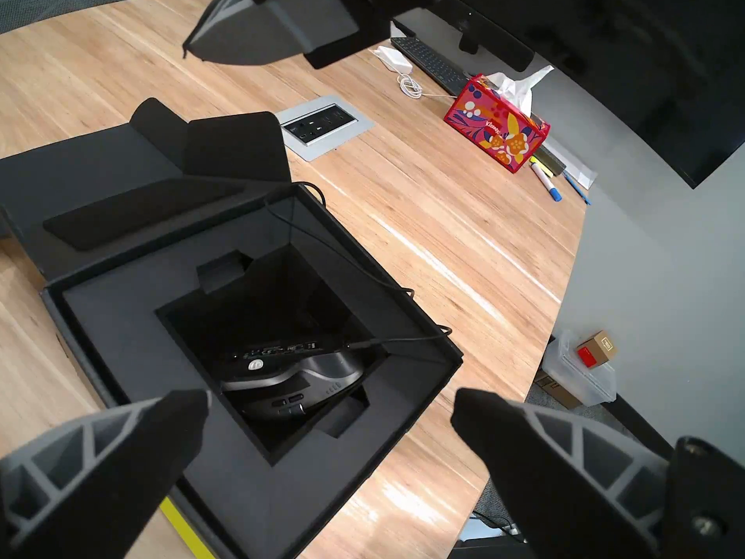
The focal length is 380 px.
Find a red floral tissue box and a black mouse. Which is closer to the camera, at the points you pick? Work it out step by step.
Red floral tissue box: pixel (495, 129), depth: about 88.0 cm
Black mouse: pixel (291, 386), depth: about 26.0 cm
Compare the depths: 26.0 < 88.0
Closer to the camera: black mouse
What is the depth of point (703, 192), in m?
1.019
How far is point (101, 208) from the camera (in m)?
0.362
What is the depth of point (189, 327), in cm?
27.6
